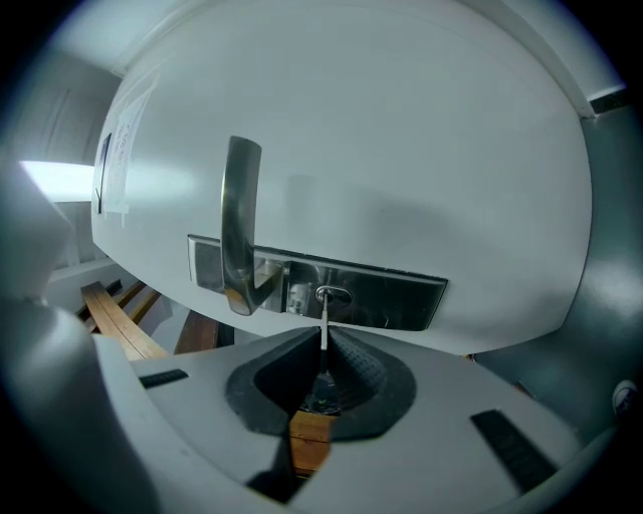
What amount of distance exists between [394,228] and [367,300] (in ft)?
0.28

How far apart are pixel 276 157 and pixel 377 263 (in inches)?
6.23

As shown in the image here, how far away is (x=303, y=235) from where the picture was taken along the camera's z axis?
16.0 centimetres

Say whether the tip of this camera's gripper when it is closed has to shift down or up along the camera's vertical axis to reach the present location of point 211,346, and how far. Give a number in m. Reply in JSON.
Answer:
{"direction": "down", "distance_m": 0.402}

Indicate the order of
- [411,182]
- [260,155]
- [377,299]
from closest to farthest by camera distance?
[260,155] → [411,182] → [377,299]

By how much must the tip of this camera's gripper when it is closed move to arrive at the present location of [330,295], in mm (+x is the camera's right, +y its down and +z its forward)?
(14, -8, 60)

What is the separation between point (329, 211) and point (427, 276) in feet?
0.44

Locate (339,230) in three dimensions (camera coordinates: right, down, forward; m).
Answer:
(0.016, -0.026, 0.155)

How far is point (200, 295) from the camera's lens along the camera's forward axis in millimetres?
199

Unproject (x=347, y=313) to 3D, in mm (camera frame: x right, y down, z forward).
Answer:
(28, 69, 171)

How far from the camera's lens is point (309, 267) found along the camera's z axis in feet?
0.53

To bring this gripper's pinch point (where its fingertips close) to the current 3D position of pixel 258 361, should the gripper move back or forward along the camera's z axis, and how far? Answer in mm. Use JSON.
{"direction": "back", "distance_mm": 52}

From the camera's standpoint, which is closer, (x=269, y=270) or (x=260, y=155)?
(x=260, y=155)

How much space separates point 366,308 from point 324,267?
70 millimetres

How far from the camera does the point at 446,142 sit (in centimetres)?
11.8

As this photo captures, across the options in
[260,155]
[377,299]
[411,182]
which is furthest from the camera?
[377,299]

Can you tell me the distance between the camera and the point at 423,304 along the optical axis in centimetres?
16.0

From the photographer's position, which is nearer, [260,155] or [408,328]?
[260,155]

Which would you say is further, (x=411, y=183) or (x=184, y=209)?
(x=184, y=209)

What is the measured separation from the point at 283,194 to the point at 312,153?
53 mm

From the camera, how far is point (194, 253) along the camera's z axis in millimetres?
177

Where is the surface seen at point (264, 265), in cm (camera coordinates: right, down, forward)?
(-6.5, 1.2, 16.2)

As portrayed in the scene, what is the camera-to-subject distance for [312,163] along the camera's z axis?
0.14 m

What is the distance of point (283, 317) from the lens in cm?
18.8

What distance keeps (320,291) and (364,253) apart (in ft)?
0.21

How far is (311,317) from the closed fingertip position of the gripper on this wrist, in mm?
75

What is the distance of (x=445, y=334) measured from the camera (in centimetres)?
17.3
